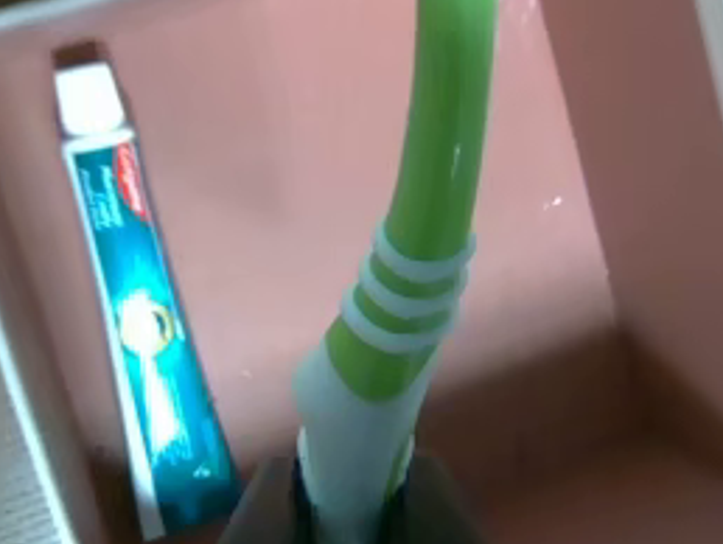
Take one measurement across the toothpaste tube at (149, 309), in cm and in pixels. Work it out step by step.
Real size ≈ 14.1 cm
Opposite edges: (98, 63), (193, 522)
Apparent size = √((193 − 98)² + (522 − 63)²) = 469 px
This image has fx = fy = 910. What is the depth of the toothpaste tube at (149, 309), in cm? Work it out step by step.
Distance from the camera = focal length × real size / apparent size = 910 × 14.1 / 469 = 27.4 cm
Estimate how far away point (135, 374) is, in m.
0.268
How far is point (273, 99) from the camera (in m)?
0.289
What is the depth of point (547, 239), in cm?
31.6
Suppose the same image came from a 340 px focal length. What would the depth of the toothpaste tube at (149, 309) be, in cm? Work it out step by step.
Distance from the camera = focal length × real size / apparent size = 340 × 14.1 / 469 = 10.2 cm
